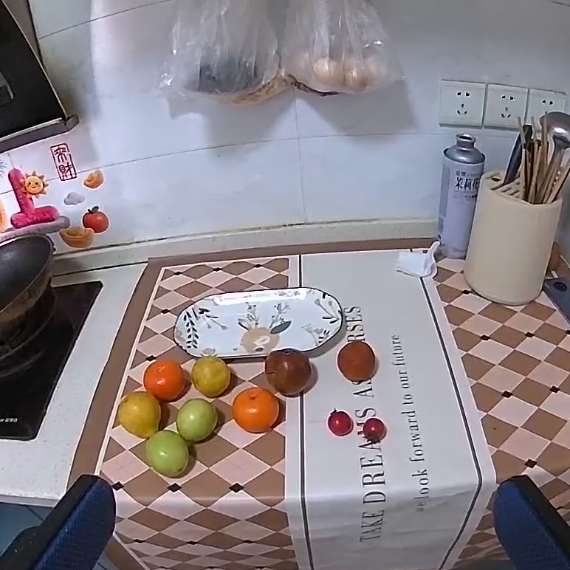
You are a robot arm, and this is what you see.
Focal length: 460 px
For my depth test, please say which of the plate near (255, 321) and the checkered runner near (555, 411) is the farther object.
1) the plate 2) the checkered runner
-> 1
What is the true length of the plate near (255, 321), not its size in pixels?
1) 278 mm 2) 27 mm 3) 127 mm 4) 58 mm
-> 1
